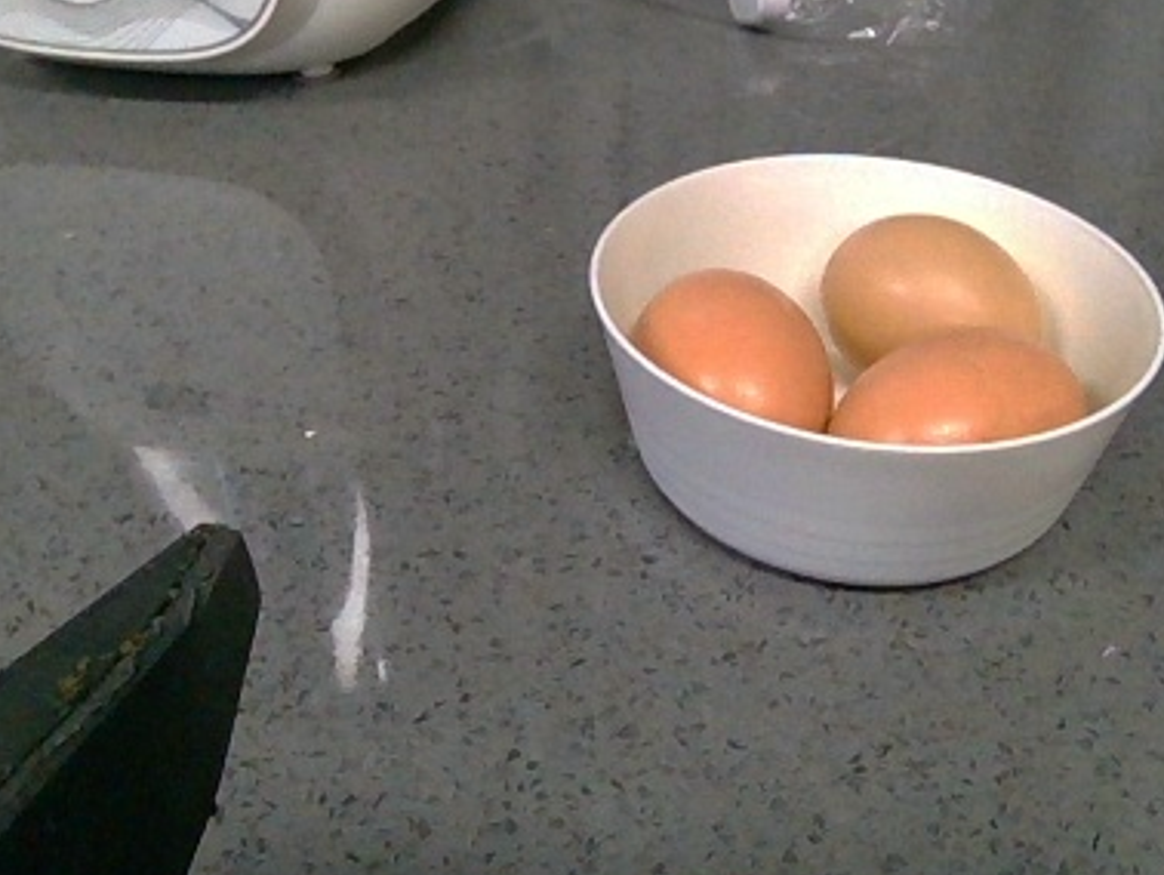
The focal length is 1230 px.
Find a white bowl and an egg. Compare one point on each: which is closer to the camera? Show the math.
White bowl: at (823, 506), depth ≈ 22.4 cm
Egg: at (728, 334), depth ≈ 25.0 cm
Compare the depths: 22.4 < 25.0
Answer: white bowl
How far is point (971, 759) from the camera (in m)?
0.21
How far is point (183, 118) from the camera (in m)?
0.45
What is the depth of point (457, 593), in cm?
24.3
